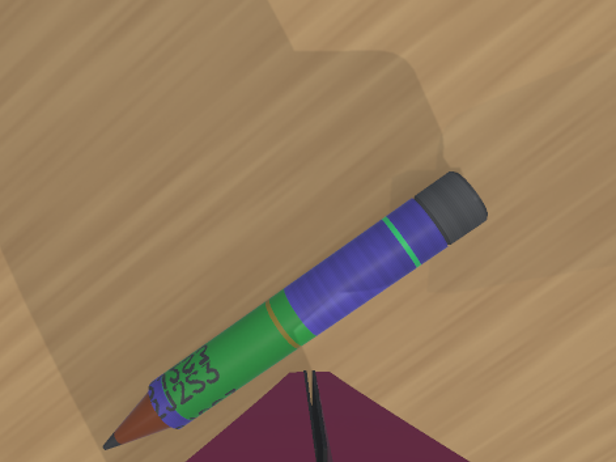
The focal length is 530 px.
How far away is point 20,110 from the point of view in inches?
5.74

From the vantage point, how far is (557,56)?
0.149 metres

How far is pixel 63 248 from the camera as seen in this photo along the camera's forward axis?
15.4 cm

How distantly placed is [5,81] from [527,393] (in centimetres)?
17.9

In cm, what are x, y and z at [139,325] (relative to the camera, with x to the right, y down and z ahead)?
(-5.2, 2.9, 15.9)

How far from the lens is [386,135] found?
5.96 inches

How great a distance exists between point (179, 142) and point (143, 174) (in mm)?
14

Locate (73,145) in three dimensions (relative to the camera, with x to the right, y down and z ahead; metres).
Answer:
(-0.067, -0.024, 0.148)

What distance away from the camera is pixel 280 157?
151 mm

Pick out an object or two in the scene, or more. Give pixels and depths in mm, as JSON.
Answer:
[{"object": "marker", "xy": [308, 306], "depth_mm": 143}]

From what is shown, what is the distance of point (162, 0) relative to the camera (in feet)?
0.467

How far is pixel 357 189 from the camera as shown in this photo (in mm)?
154

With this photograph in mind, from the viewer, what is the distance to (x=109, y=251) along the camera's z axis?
154 millimetres
